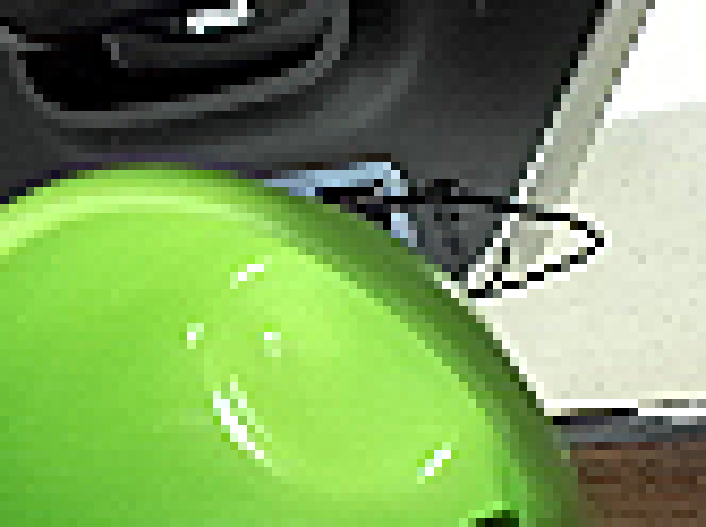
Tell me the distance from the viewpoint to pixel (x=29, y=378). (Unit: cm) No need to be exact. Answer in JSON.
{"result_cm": 17}
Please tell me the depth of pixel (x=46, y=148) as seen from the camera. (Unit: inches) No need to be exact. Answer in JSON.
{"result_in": 20}
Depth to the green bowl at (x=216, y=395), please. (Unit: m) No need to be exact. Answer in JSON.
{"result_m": 0.18}
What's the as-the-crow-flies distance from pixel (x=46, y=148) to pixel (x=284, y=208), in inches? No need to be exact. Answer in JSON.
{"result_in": 17}
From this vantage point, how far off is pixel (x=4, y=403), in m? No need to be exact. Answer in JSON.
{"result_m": 0.17}
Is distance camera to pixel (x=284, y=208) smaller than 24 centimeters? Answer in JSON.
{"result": true}
